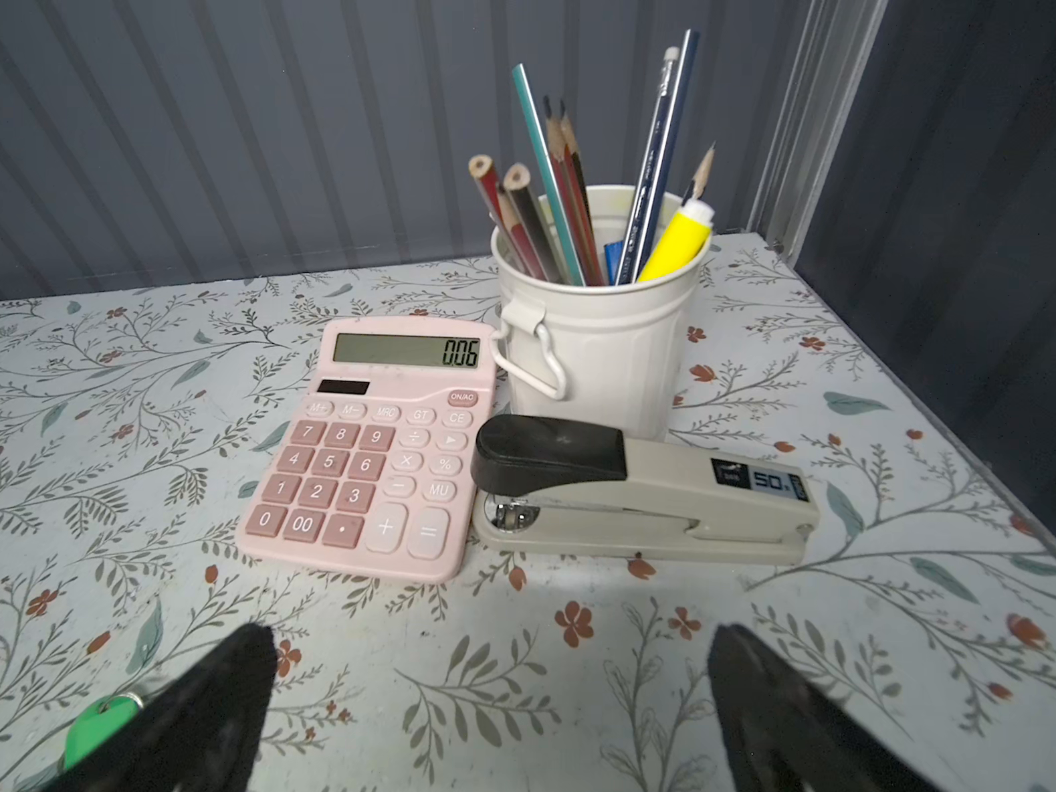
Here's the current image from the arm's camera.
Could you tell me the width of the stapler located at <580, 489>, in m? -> About 0.053 m.
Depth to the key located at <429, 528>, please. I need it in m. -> About 0.215 m.
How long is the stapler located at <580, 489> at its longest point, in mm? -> About 142 mm.
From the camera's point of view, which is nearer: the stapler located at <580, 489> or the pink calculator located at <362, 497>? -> The stapler.
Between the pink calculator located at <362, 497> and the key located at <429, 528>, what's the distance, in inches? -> About 1.6 in.
